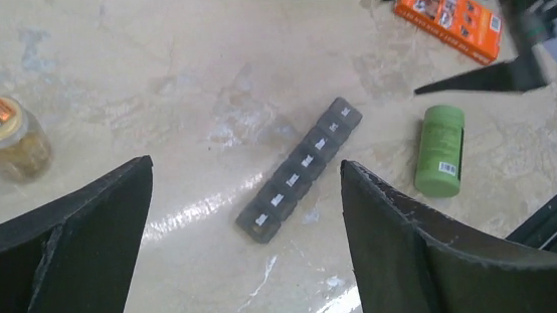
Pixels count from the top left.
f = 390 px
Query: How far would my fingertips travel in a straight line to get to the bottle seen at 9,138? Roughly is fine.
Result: 24 cm
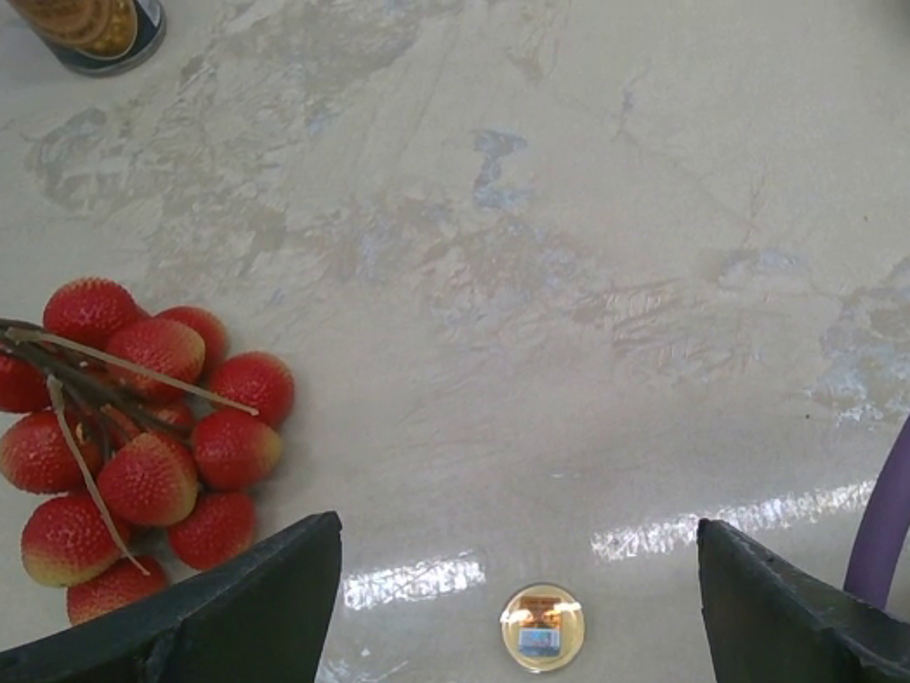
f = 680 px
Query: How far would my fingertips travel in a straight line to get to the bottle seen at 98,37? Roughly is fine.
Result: 45 cm
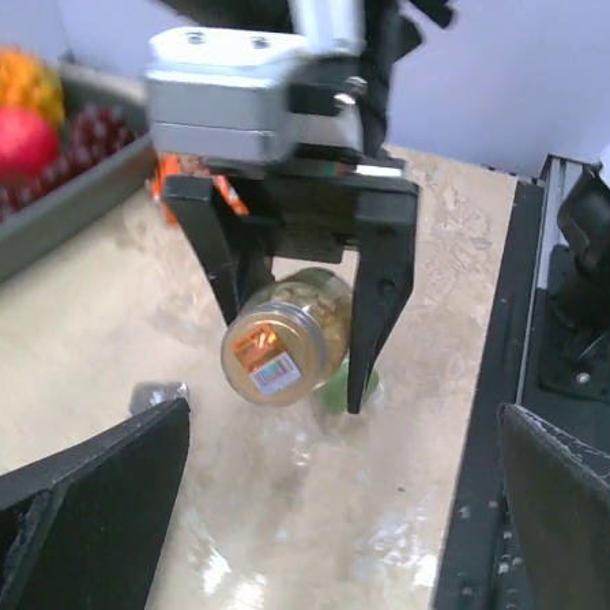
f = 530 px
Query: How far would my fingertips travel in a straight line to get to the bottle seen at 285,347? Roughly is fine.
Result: 6 cm
